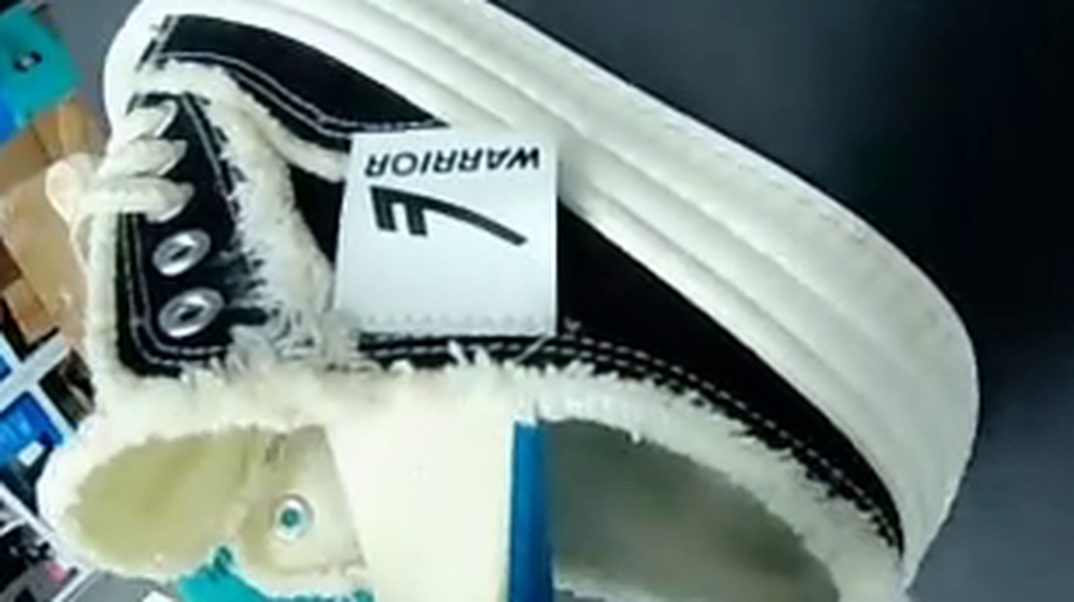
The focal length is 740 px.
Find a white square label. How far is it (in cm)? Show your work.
Location: (449, 204)
Edges: (341, 232), (554, 232)
Size in pixels = 554 - 341 = 213 px
Physical size ≈ 3.5 cm
Distance = focal length * physical size / size in pixels = 740 * 3.5 / 213 = 12.2 cm
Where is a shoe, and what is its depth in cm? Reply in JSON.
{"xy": [753, 379], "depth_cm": 10.6}
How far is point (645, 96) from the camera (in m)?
0.132
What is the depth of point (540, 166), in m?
0.117
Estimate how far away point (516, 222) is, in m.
0.114
